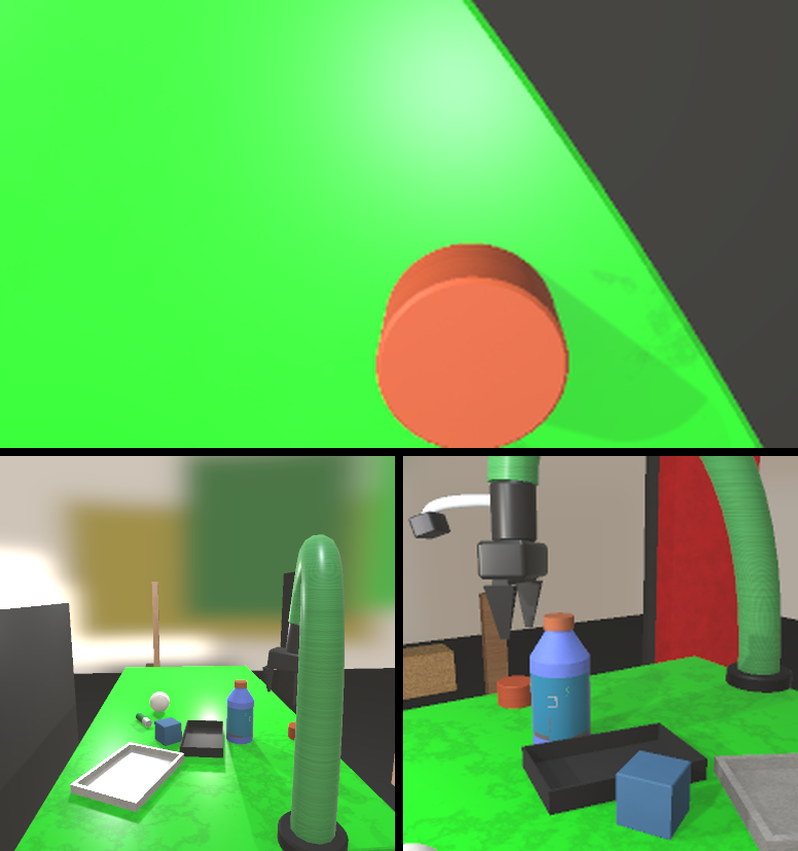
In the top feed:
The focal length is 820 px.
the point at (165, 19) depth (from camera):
20.5 centimeters
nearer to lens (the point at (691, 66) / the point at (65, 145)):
the point at (65, 145)
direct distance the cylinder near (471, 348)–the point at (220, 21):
10.4 centimeters
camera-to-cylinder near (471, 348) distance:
19.3 centimeters
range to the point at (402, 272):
22.0 centimeters
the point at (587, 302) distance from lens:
21.9 centimeters
